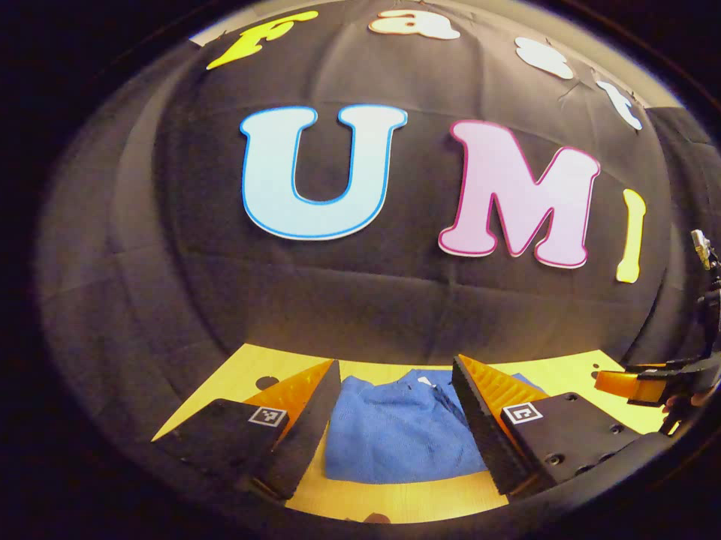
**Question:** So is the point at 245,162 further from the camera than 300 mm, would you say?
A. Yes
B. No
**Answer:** A

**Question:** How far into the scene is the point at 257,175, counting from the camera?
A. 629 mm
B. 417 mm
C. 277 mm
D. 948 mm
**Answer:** B

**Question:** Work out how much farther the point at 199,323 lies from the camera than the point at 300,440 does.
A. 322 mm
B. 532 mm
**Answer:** B

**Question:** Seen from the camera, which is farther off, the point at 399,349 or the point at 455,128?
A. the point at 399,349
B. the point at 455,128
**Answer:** A

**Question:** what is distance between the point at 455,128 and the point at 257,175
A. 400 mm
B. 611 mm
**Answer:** A

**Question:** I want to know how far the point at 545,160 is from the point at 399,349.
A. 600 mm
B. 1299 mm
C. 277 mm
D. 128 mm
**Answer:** A

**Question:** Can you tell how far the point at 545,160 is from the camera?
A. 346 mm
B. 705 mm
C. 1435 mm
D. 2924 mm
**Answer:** A

